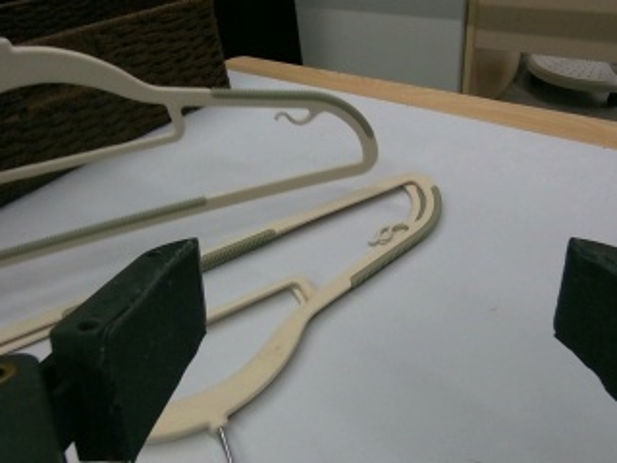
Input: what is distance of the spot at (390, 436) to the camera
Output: about 0.197 meters
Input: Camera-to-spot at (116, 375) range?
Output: about 0.066 meters
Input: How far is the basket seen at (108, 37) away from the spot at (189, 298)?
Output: about 0.432 meters
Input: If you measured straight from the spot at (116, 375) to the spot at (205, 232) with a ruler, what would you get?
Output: about 0.281 meters
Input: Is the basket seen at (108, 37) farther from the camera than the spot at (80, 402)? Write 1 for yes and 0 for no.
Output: 1
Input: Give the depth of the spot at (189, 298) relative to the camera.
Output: about 0.091 meters
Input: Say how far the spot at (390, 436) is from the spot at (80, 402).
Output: about 0.167 meters
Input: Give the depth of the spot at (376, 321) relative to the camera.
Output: about 0.249 meters
